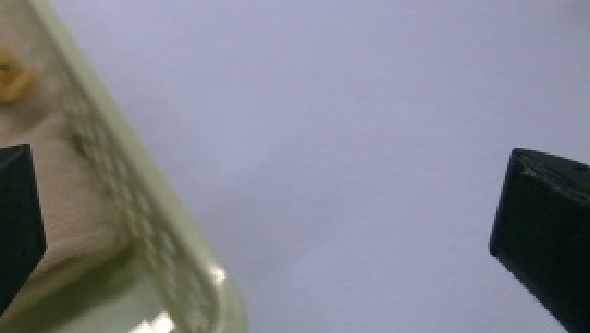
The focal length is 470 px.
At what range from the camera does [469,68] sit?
294 millimetres

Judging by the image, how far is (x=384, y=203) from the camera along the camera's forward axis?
23.5 centimetres

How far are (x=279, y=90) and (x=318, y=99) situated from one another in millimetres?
22

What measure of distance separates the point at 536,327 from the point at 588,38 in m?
0.203

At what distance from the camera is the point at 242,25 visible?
11.19 inches

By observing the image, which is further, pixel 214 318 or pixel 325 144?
pixel 325 144

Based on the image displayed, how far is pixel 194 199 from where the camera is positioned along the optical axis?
21.8 centimetres

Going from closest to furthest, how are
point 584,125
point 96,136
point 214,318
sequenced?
point 214,318
point 96,136
point 584,125

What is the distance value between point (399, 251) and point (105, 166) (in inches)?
5.31

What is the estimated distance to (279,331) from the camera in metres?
0.193

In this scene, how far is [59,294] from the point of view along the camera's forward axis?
0.595 ft

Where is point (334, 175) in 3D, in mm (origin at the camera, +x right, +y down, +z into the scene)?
(18, 4, 238)

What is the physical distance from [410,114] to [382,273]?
9.6 cm

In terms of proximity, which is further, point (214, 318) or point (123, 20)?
point (123, 20)

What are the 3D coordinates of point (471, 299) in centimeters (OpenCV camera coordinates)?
(7.7, 5.9, 21.7)

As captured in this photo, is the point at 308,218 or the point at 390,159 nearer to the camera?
the point at 308,218

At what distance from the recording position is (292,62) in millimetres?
275

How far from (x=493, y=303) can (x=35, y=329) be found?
0.633 feet

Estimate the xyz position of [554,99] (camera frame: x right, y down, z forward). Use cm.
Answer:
(14.7, -3.9, 29.1)

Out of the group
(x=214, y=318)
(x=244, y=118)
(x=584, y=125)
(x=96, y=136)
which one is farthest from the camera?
(x=584, y=125)

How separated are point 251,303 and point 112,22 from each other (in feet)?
0.596

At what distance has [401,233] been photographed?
228 mm

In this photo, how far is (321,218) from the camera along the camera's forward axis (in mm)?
224
